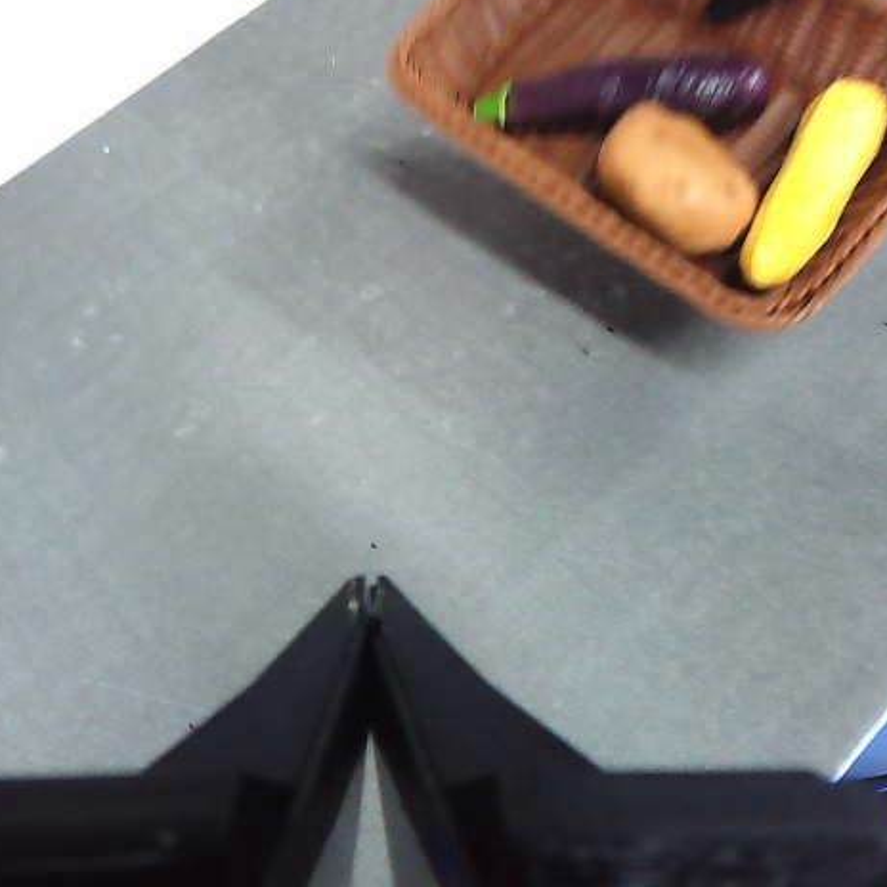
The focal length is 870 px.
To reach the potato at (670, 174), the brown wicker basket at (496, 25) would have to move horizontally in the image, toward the right.
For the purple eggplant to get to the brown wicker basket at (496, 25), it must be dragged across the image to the left.
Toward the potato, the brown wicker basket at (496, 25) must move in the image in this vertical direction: down.
